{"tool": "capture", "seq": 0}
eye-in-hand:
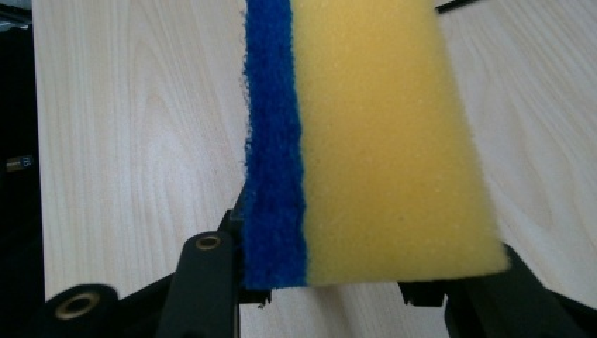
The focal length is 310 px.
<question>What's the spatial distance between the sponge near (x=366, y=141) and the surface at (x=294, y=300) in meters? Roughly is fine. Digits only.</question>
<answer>0.10</answer>
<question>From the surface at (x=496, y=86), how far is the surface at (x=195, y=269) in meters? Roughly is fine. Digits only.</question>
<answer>0.18</answer>
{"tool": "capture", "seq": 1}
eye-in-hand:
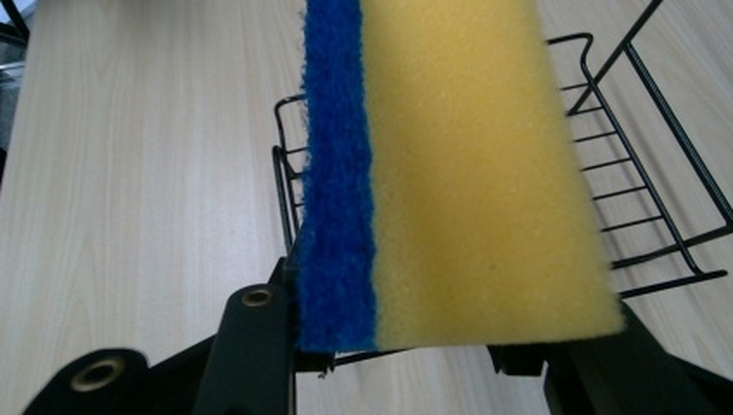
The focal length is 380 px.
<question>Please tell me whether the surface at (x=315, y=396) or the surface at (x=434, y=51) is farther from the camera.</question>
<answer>surface at (x=315, y=396)</answer>
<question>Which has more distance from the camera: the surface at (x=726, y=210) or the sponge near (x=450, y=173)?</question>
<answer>surface at (x=726, y=210)</answer>
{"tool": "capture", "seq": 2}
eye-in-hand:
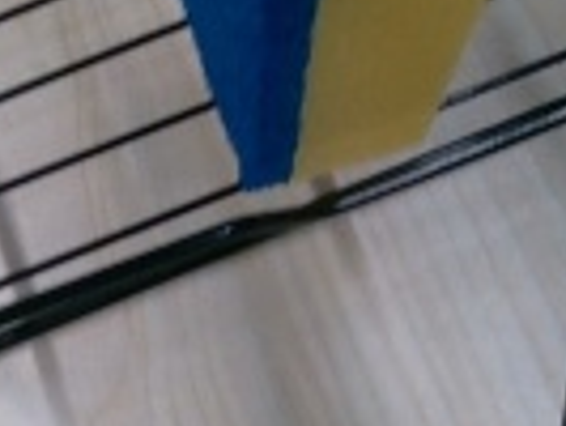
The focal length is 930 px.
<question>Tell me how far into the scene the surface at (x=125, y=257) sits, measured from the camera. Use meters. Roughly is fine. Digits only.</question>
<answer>0.20</answer>
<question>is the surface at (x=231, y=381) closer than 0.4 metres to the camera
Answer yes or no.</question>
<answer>yes</answer>
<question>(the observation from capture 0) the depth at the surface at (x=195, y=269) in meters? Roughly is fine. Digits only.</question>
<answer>0.07</answer>
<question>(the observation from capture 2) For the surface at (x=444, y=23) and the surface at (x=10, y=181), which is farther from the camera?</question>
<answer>surface at (x=10, y=181)</answer>
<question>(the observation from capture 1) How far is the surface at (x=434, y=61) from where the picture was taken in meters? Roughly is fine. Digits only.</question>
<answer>0.07</answer>
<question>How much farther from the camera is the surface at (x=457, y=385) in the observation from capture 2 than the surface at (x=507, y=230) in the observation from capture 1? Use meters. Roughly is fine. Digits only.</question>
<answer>0.13</answer>
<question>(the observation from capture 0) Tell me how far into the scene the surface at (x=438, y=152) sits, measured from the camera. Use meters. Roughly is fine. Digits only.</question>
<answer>0.06</answer>
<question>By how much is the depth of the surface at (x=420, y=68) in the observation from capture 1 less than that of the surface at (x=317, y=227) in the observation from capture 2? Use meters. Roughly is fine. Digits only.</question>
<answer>0.14</answer>
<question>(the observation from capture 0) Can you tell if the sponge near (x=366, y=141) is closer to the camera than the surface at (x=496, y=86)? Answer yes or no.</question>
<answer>yes</answer>
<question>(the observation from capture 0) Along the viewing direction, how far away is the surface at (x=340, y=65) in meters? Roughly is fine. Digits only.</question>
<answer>0.07</answer>
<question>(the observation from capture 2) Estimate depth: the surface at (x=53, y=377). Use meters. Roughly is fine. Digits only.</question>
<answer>0.19</answer>
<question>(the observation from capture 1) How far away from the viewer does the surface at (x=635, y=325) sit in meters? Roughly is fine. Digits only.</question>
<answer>0.07</answer>
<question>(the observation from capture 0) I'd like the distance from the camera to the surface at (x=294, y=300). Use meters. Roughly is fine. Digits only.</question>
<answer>0.14</answer>
